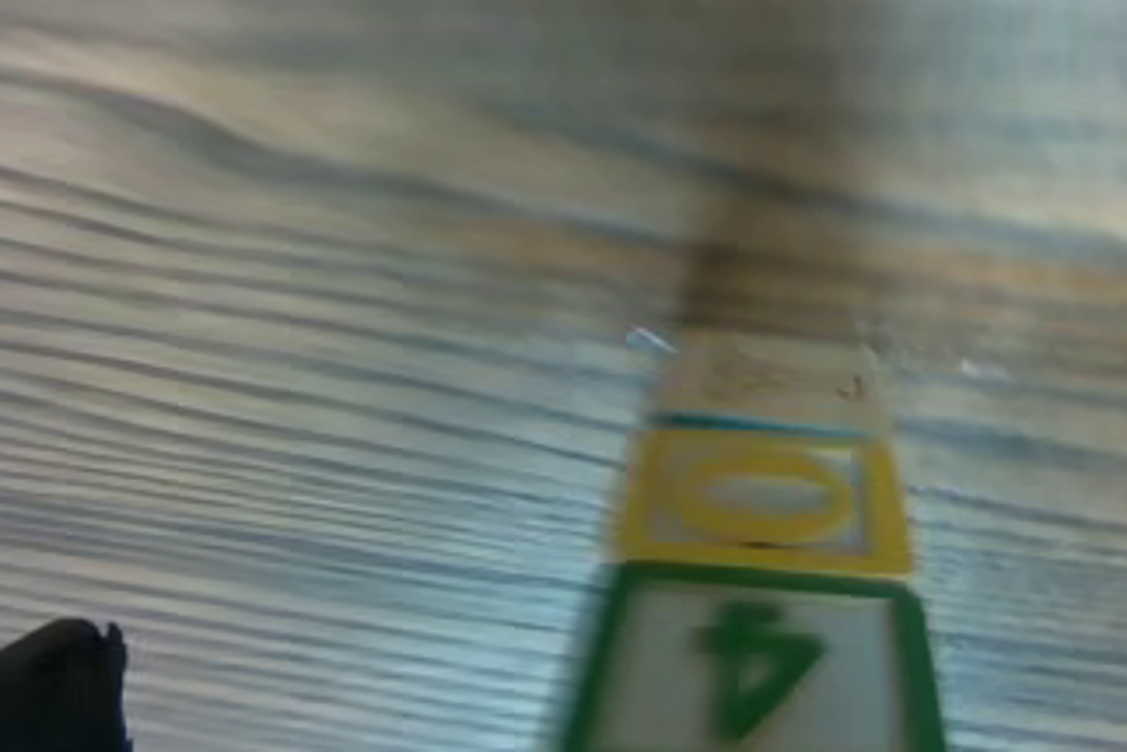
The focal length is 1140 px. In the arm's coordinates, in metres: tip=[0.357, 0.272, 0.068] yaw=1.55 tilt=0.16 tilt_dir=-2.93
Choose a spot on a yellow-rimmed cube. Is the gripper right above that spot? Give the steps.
Yellow-rimmed cube: pixel (750, 498)
Spot straight below the gripper: (726, 688)
Gap right in the picture ~ 0.001 m
Gap up in the picture ~ 0.006 m
Picture right, in the arm's axes = (cos(yaw), sin(yaw)) = (cos(1.55), sin(1.55)) = (0.021, 1.000)
Picture up, in the arm's axes = (-sin(yaw), cos(yaw)) = (-1.000, 0.021)
Move = gap right * picture right + gap up * picture up = 0.001 * (0.021, 1.000) + 0.006 * (-1.000, 0.021) = (-0.006, 0.001) m
Goal = tip + move = (0.357, 0.272) + (-0.006, 0.001) = (0.351, 0.273) m
Distance to move = sqrt((-0.006)**2 + 0.001**2) = 0.006 m
Lined up (within 0.02 m)? 0.006 < 0.02, so yes
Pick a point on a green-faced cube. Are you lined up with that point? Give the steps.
Green-faced cube: pixel (757, 701)
Spot straight below the gripper: (726, 688)
Gap right in the picture ~ 0.003 m
Gap up in the picture ~ 0.004 m
Picture right, in the arm's axes = (cos(yaw), sin(yaw)) = (cos(1.55), sin(1.55)) = (0.021, 1.000)
Picture up, in the arm's axes = (-sin(yaw), cos(yaw)) = (-1.000, 0.021)
Move = gap right * picture right + gap up * picture up = 0.003 * (0.021, 1.000) + 0.004 * (-1.000, 0.021) = (-0.004, 0.003) m
Goal = tip + move = (0.357, 0.272) + (-0.004, 0.003) = (0.353, 0.275) m
Distance to move = sqrt((-0.004)**2 + 0.003**2) = 0.005 m
Lined up (within 0.02 m)? 0.005 < 0.02, so yes
